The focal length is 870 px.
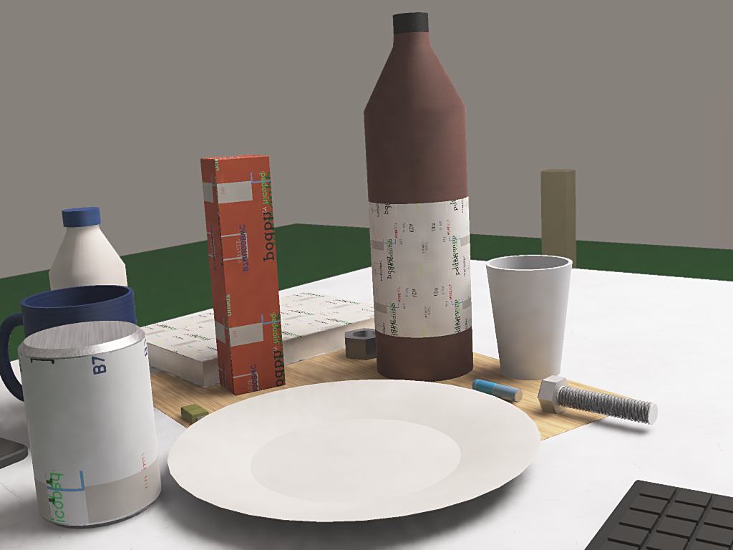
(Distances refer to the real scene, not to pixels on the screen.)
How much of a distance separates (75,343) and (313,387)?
23.6 cm

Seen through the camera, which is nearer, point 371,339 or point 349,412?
point 349,412

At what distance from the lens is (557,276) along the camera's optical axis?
0.715m

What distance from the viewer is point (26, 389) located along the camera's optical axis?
1.649ft

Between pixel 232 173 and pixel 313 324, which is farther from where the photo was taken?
pixel 313 324

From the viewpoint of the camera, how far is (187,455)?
0.572 m

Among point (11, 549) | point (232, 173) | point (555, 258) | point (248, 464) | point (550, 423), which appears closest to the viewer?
point (11, 549)

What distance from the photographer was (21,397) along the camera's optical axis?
0.680 m

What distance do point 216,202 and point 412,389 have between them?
0.724ft

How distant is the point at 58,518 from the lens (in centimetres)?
50.8

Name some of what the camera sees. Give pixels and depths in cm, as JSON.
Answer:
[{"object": "battery", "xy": [497, 390], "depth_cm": 69.3}, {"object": "can", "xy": [90, 422], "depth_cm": 49.6}]

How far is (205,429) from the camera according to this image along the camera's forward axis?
0.617 meters

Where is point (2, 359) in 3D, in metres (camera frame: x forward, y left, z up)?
(0.678, 0.285, -0.066)

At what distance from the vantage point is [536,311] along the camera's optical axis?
0.719 m

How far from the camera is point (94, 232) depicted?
715 millimetres

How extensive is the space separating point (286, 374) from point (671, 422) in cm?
33.8

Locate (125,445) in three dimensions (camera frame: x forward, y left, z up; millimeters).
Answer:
(509, 142, -100)

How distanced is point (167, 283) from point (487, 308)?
3.919 m
